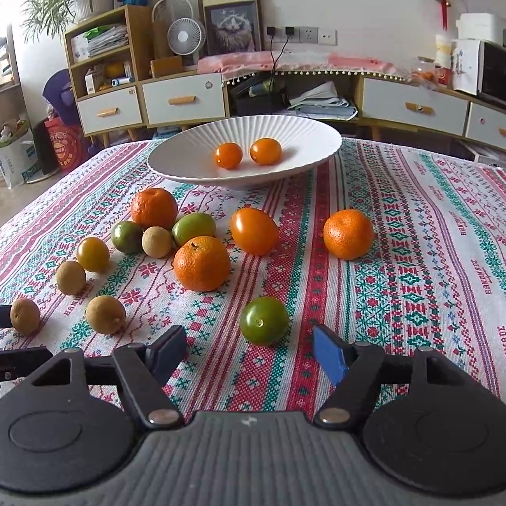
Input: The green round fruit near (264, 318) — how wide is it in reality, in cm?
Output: 2.6 cm
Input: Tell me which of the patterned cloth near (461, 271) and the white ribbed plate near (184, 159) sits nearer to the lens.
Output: The patterned cloth
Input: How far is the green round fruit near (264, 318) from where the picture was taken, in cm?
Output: 14.9 cm
